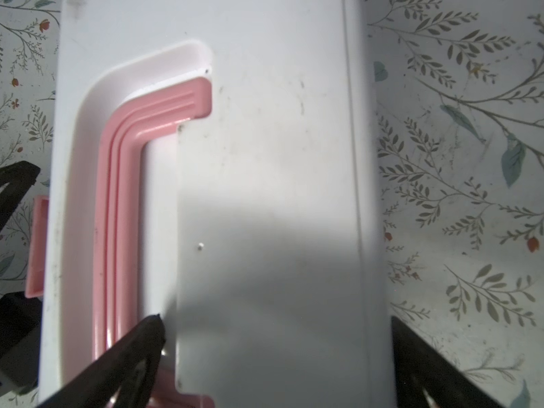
Operator: Current distance from fingertips to the lid located at (269, 177)? Round it. Tell me briefly.
Robot: Distance from the fingertips to the lid located at (269, 177): 6cm.
